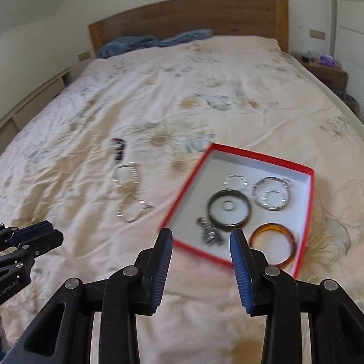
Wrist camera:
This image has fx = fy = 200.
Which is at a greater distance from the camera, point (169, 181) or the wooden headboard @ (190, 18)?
wooden headboard @ (190, 18)

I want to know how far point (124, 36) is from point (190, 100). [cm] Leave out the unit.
151.9

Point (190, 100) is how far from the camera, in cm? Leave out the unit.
61.5

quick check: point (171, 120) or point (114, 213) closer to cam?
point (114, 213)

